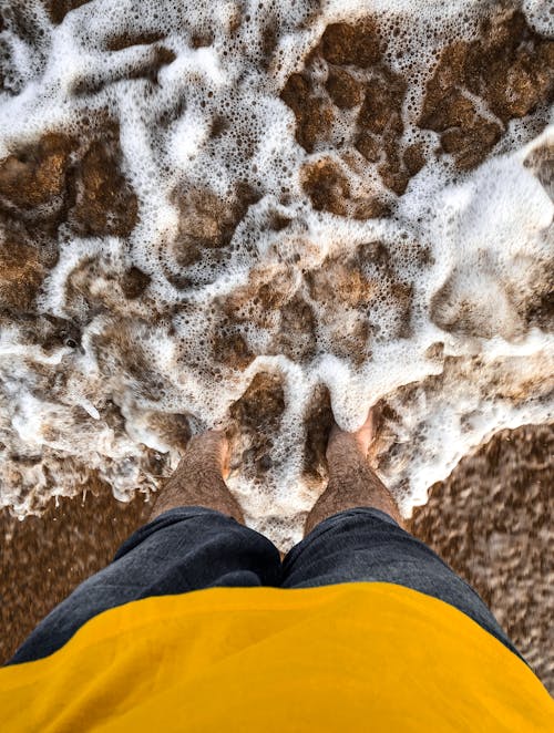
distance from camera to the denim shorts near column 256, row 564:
0.97 metres
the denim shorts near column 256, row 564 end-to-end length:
0.46 metres
